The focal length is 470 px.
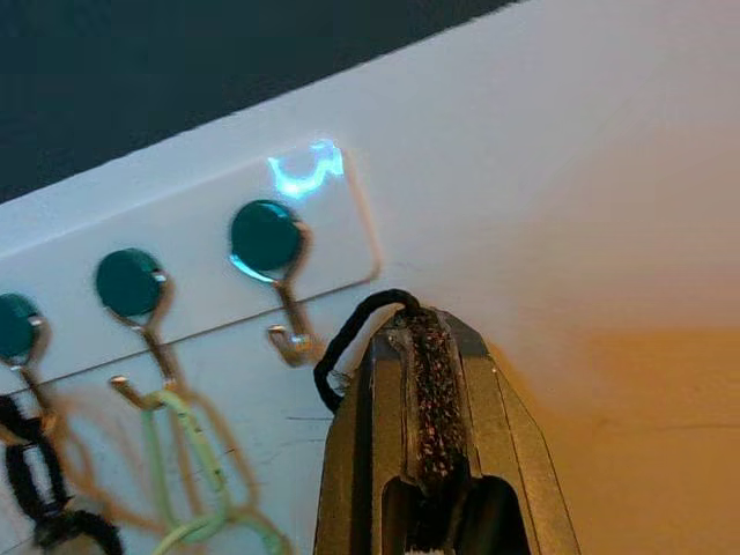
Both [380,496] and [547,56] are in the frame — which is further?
[547,56]

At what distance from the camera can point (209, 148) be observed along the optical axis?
4.88 inches

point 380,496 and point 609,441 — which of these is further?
point 609,441

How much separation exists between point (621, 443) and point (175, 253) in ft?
0.398

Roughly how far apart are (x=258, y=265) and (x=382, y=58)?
6.0 cm

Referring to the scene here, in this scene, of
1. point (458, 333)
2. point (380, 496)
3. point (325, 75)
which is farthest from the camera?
point (325, 75)

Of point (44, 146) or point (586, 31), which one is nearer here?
point (586, 31)

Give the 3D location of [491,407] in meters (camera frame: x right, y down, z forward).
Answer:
(0.020, 0.021, 0.077)

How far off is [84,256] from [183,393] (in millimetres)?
47

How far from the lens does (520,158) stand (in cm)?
11.1

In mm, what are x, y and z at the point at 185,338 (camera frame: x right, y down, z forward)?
(-50, 17, 129)

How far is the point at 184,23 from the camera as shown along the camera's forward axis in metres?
0.124

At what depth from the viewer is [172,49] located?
0.125m

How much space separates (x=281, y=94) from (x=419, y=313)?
68 mm

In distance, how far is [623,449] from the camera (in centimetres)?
11.1

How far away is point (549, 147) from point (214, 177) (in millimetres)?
84

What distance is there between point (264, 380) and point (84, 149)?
0.081 metres

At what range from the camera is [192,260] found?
0.413 ft

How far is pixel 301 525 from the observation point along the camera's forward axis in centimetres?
13.0

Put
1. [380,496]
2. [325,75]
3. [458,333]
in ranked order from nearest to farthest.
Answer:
[380,496] → [458,333] → [325,75]

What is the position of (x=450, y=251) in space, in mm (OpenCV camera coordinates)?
(20, -6, 116)

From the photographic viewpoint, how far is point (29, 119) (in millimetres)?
134

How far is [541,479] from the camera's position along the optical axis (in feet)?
0.222
